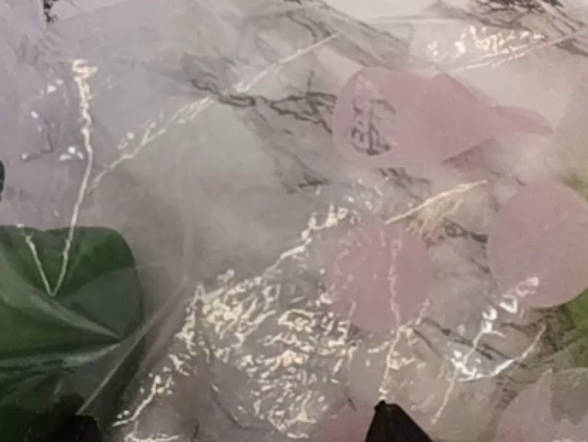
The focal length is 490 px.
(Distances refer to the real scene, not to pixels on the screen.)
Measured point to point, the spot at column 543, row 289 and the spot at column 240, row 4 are thirteen centimetres apart.
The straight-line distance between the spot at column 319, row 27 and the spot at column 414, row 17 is three centimetres.
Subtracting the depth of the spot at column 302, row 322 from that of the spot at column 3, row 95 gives two centimetres.
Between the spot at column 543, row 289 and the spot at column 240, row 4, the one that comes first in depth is the spot at column 543, row 289.
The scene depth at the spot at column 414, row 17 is fourteen centimetres.
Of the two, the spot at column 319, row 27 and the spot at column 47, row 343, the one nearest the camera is the spot at column 47, row 343.
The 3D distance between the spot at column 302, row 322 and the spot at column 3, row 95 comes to thirteen centimetres.
